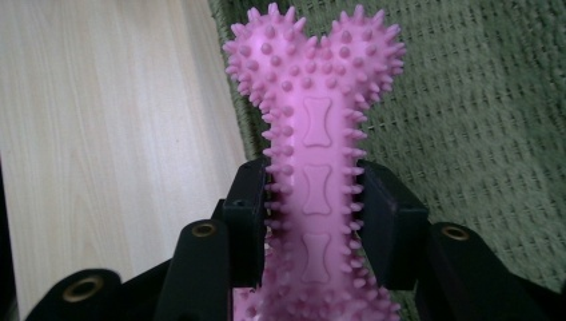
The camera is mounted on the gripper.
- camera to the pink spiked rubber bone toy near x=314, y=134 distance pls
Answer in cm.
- Its depth is about 7.7 centimeters.
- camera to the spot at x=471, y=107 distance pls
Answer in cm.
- Its depth is about 25.7 centimeters.
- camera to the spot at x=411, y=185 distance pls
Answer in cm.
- Its depth is about 25.1 centimeters.
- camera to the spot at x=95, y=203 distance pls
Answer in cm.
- Its depth is about 26.7 centimeters.
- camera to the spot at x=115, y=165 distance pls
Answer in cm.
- Its depth is about 27.1 centimeters.
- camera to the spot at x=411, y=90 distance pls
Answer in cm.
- Its depth is about 26.2 centimeters.
